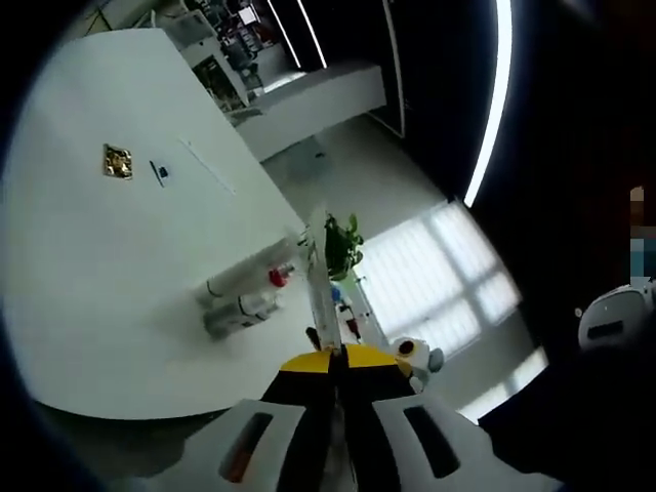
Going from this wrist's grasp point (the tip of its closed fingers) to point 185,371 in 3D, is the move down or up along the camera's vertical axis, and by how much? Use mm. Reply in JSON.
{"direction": "down", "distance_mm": 110}

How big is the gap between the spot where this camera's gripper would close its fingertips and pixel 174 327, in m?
0.237

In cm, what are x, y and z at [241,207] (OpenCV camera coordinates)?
(-29.6, -12.5, 65.4)

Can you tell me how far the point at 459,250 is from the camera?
7.986ft

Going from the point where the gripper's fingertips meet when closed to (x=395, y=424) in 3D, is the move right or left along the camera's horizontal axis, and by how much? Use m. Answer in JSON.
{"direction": "right", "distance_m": 0.021}

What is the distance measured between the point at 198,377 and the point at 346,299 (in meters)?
1.601

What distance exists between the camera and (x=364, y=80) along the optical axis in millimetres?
2474

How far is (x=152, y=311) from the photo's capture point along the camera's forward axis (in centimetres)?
19.4

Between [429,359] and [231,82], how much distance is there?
104.16 inches

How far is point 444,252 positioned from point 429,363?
2.571 metres

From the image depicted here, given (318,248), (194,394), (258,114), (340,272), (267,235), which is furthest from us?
(258,114)

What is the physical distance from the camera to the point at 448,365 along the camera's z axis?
193.0 cm

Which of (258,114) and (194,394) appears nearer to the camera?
(194,394)

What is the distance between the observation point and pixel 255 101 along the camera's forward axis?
2580mm

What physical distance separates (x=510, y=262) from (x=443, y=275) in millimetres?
1041

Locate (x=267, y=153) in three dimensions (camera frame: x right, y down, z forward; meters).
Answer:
(-0.992, -1.403, 2.972)

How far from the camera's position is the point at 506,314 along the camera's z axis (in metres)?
1.923

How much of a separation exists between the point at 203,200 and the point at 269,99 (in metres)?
2.916

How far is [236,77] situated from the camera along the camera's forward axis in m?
2.008

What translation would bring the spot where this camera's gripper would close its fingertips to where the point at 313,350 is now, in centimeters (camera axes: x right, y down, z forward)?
(-6.1, 29.2, 53.1)

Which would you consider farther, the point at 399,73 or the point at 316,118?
the point at 316,118

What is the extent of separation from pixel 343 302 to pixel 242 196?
3.987 feet

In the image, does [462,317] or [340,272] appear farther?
[462,317]

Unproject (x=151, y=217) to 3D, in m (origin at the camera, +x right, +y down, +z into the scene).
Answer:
(-0.286, -0.044, 0.251)

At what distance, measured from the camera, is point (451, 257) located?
2429 millimetres

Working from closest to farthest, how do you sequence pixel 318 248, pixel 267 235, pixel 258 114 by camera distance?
pixel 318 248, pixel 267 235, pixel 258 114

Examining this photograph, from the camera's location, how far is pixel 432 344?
2094mm
